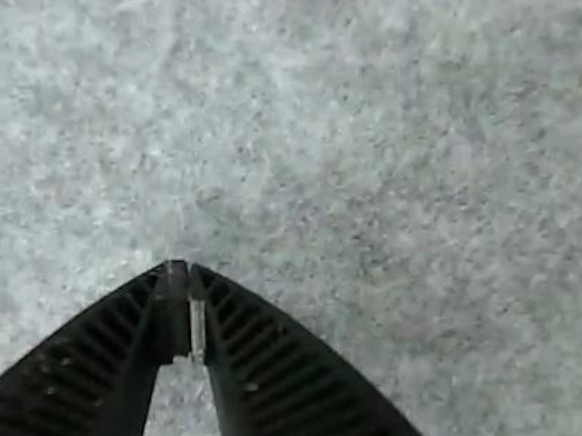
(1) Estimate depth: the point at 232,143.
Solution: The depth is 4.6 inches.
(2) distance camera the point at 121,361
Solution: Depth: 3.8 inches.
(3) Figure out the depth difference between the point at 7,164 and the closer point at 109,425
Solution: It's 1.1 inches deeper.
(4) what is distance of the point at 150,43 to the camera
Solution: Estimated at 4.4 inches.
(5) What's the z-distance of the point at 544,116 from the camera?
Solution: Close to 4.9 inches.
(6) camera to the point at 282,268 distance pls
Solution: It's roughly 4.9 inches from the lens.
